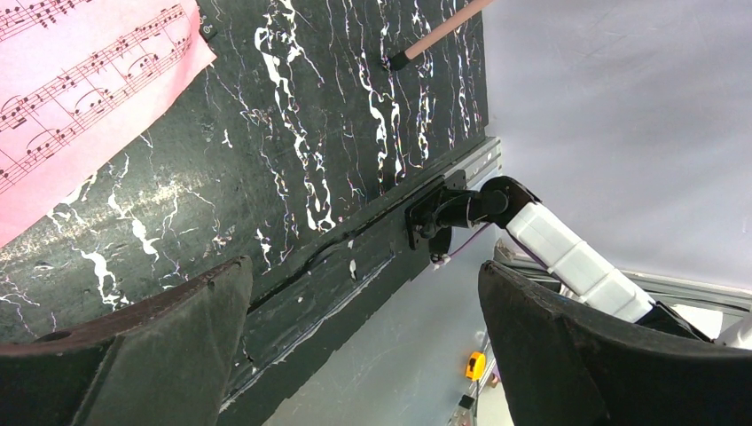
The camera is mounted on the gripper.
Measured at the fingertips, my distance to the pink page is 209 mm.
